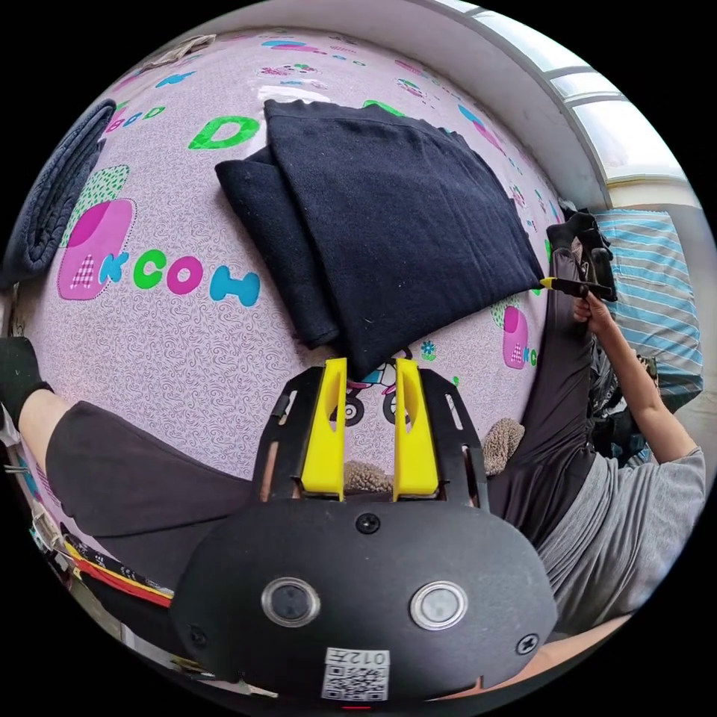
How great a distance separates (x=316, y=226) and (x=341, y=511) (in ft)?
0.677

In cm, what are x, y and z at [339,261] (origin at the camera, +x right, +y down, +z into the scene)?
(-2.1, -9.2, 17.7)

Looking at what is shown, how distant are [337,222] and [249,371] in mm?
163

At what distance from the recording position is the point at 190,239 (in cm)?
13.8

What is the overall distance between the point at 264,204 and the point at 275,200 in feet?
0.035

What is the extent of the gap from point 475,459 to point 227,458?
8.14 inches

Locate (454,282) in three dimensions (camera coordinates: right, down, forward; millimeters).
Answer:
(119, -103, 243)

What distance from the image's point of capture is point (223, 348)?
0.162 meters

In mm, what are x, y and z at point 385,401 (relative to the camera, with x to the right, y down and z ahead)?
(27, 43, 235)

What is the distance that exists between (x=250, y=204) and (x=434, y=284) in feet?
0.693

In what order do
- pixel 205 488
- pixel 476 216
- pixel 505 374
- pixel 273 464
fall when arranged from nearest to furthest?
1. pixel 273 464
2. pixel 205 488
3. pixel 476 216
4. pixel 505 374

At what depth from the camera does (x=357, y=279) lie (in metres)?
0.187

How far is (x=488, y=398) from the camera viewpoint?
323 mm

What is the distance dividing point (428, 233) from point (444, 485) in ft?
0.870

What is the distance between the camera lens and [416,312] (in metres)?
0.221

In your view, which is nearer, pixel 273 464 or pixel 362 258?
pixel 273 464

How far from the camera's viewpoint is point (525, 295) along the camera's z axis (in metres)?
0.379

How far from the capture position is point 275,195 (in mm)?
149

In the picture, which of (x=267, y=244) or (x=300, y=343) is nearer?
(x=267, y=244)

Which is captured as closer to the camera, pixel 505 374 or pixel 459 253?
pixel 459 253

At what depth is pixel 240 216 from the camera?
148 mm

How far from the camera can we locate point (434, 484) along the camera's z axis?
0.199 ft

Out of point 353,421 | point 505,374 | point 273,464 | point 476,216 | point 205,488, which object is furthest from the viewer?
point 505,374
